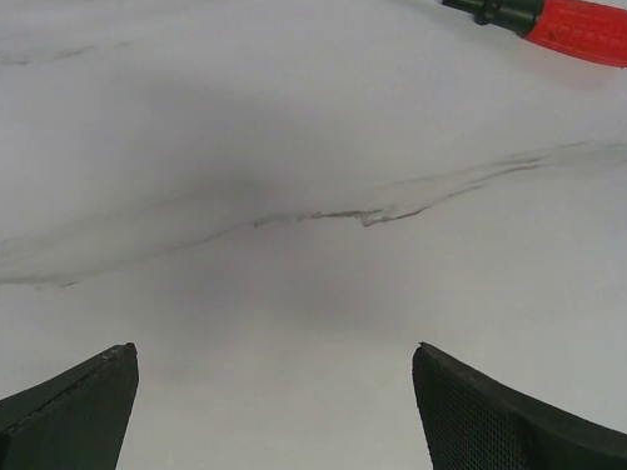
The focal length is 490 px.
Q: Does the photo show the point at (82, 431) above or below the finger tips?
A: below
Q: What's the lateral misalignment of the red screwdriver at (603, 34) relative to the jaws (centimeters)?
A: 15.6 centimetres to the right
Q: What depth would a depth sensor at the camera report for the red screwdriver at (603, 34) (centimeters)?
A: 22.0 centimetres
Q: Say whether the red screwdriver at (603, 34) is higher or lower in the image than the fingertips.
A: higher
